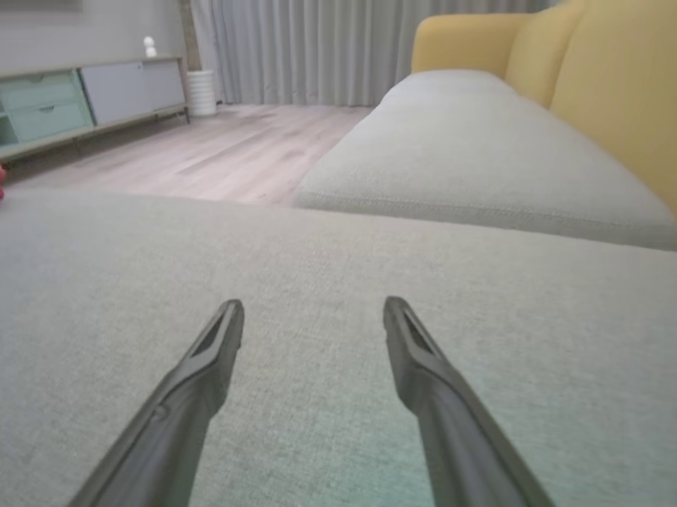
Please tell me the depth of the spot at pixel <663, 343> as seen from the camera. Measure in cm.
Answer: About 19.6 cm
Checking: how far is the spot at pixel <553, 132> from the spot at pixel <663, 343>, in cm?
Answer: About 67.6 cm
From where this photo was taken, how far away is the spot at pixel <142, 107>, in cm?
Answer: About 237.1 cm
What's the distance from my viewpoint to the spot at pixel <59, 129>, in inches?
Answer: About 71.5 in
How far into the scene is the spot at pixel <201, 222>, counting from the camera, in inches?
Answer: About 13.0 in
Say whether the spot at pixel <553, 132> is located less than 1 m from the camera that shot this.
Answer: Yes
